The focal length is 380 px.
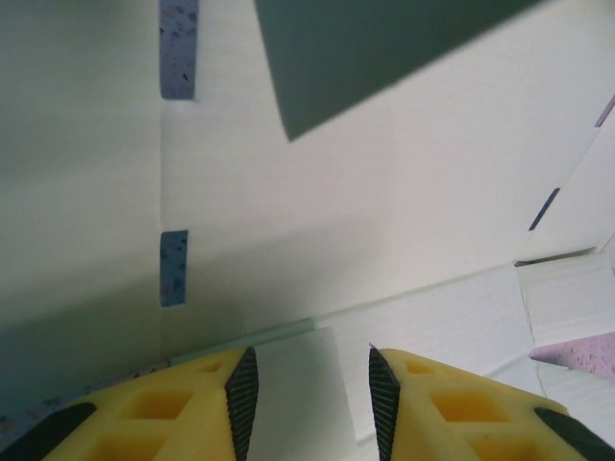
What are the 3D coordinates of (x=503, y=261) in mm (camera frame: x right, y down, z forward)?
(85, 14, 161)

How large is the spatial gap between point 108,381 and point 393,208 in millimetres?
86

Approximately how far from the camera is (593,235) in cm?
19.7

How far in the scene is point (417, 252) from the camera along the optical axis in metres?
0.125

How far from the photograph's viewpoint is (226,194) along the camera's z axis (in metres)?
0.079

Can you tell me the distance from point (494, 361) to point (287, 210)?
11.5cm

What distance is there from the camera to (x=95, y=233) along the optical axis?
0.069 metres

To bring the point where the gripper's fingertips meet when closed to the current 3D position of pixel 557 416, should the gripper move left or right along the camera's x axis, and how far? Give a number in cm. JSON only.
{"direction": "right", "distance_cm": 3.9}

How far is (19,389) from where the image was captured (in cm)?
7.6

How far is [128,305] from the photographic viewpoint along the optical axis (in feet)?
0.263

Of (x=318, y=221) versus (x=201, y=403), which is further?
(x=318, y=221)

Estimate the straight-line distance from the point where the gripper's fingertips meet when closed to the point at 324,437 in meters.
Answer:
0.029

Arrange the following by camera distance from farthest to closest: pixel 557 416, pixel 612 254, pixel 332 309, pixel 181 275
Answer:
pixel 612 254, pixel 332 309, pixel 181 275, pixel 557 416

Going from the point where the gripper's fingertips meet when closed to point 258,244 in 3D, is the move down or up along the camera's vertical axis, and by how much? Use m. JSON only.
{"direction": "up", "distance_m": 0.031}

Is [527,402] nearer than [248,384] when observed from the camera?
Yes

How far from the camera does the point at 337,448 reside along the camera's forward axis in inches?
4.24

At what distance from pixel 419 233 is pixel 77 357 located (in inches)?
3.87

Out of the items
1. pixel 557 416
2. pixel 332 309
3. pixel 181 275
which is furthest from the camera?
pixel 332 309

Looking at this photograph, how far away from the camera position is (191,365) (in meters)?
0.078

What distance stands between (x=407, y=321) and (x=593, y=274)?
5.40 inches

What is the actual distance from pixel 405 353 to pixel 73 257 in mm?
71

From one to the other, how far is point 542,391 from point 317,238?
0.137 metres

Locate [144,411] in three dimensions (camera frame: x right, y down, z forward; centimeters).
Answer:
(-2.9, 3.2, 6.6)

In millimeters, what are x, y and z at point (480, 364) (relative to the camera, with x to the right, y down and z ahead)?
(68, 53, 145)

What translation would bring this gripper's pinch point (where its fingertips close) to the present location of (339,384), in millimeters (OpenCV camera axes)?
(8, 12, 19)

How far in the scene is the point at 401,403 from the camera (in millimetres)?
67

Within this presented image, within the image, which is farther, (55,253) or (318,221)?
(318,221)
